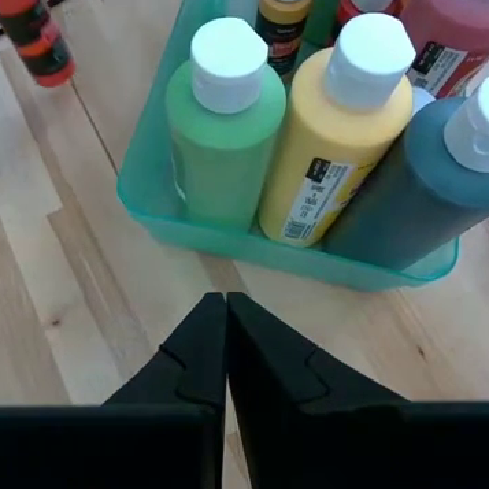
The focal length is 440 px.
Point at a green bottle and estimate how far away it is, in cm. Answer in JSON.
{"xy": [225, 93], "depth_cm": 15.7}
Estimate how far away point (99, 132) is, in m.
0.334
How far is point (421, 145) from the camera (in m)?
0.168
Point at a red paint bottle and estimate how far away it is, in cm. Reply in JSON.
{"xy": [30, 28], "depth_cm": 27.9}
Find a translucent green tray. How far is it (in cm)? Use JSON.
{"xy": [145, 186], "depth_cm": 29.4}
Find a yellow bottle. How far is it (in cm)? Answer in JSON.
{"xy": [349, 111], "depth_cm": 17.0}
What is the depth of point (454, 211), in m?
0.169
